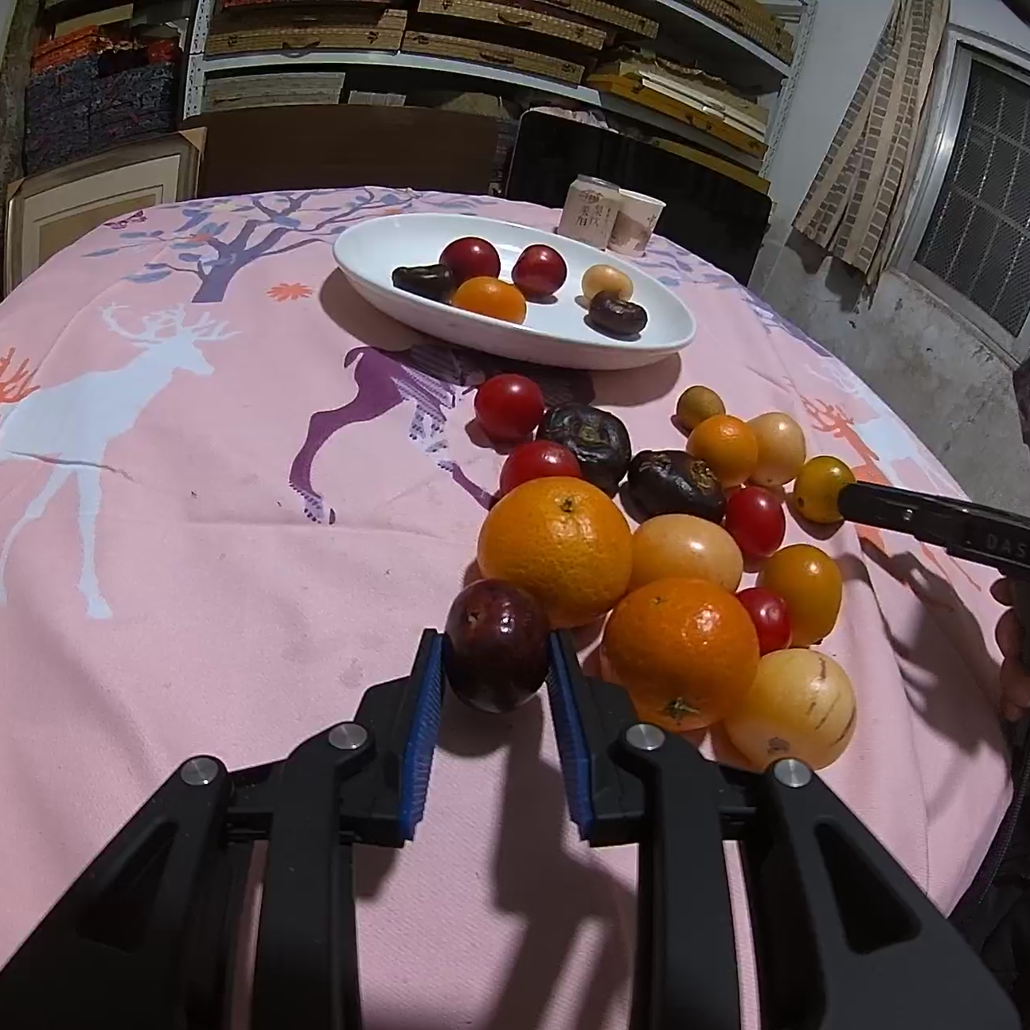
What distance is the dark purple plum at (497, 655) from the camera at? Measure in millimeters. It's roughly 106 millimeters from the lens.
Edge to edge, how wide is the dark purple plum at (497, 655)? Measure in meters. Approximately 0.023 meters.
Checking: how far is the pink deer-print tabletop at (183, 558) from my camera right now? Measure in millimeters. It's roughly 137 millimeters from the lens.
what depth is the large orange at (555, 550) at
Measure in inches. Close to 5.1 inches.
